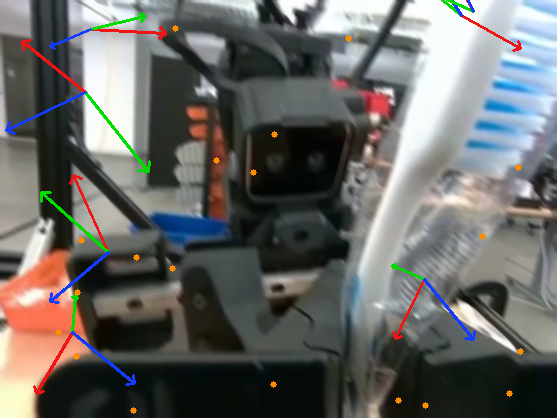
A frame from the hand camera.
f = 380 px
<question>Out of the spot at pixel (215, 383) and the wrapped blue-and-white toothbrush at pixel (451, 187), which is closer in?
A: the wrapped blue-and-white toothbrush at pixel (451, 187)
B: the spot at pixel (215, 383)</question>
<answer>B</answer>
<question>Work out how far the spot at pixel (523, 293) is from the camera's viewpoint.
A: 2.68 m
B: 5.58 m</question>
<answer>A</answer>
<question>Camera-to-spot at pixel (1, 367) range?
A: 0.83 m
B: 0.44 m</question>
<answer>B</answer>
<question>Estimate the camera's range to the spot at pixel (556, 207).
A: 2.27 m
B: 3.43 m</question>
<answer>A</answer>
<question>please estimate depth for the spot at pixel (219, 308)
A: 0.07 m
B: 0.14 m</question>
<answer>B</answer>
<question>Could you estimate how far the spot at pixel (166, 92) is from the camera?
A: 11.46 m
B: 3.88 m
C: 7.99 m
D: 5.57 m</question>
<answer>B</answer>
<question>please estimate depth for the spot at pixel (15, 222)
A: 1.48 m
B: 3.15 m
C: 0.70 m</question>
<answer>B</answer>
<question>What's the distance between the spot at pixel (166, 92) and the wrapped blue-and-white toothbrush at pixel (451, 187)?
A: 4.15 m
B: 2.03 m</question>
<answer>A</answer>
